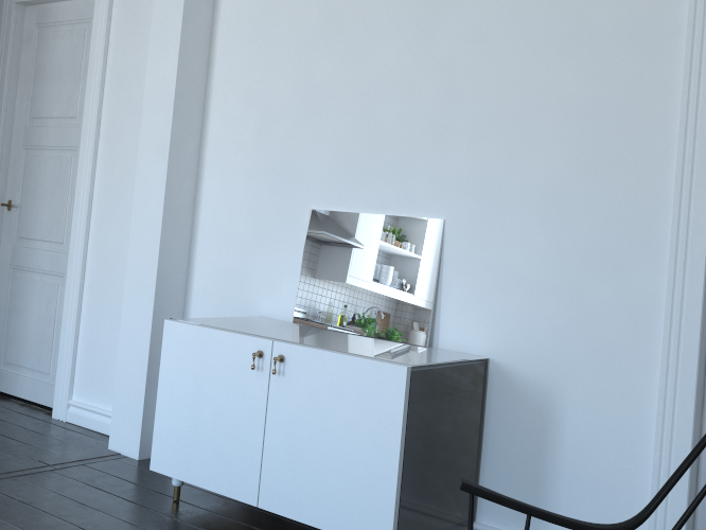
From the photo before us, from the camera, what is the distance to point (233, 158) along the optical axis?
441 centimetres

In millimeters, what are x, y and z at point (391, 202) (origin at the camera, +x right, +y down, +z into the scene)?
(160, -258, 3855)

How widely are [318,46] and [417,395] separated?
6.13 m

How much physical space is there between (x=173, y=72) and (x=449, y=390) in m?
6.31

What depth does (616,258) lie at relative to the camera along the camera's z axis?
10.7 feet

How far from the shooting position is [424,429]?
973cm

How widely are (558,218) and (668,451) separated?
0.87m

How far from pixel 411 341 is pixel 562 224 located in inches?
30.2

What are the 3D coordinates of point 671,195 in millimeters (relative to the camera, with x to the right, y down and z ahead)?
(1080, -236, 3158)

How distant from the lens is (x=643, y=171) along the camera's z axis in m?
3.22

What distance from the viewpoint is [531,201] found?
347 cm

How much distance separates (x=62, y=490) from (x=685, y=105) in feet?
9.30

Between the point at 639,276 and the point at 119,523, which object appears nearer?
the point at 639,276

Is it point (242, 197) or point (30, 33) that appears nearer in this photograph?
point (242, 197)

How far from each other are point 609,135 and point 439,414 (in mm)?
6886

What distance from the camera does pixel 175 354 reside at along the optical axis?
380 centimetres

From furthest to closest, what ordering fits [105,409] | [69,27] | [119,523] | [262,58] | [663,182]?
[69,27]
[105,409]
[262,58]
[119,523]
[663,182]

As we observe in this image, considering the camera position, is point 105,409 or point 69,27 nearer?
point 105,409

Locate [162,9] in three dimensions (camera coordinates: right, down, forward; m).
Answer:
(-0.93, -1.25, 4.46)

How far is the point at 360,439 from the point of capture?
3226 mm

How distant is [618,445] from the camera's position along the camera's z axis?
3259 mm

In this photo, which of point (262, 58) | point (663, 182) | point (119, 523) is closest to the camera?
point (663, 182)

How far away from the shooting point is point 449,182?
3689mm
